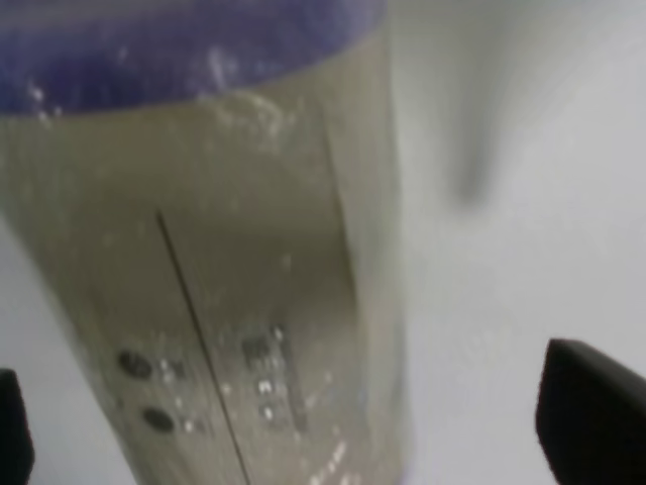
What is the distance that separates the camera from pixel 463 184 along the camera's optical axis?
0.514ft

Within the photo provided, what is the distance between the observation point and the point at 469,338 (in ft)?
0.611

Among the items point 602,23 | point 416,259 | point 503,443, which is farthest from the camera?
point 503,443

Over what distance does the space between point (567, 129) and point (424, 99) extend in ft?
0.114

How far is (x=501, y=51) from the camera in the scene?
13.9cm

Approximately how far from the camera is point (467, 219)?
0.163 m

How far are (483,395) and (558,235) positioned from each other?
2.47 inches

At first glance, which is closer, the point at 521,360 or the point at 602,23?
the point at 602,23

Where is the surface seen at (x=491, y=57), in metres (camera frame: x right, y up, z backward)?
(0.036, 0.044, -0.139)

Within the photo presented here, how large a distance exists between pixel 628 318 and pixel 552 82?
0.079 metres

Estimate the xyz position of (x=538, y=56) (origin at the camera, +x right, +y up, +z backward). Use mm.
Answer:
(47, 44, -139)

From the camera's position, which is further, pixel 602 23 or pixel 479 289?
pixel 479 289

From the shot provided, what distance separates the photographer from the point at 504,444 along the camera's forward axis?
0.700ft

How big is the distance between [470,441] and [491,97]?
0.398 feet

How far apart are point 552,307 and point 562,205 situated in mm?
35

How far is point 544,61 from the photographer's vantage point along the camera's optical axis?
0.140 meters

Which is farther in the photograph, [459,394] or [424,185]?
[459,394]

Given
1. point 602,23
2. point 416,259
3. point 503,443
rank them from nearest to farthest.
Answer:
point 602,23
point 416,259
point 503,443

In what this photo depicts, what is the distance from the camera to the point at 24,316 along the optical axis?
182mm

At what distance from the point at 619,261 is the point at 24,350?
17.4 centimetres

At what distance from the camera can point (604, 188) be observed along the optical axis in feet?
0.512

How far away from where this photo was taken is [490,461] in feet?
0.716

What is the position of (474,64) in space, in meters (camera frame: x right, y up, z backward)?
(0.033, 0.043, -0.140)
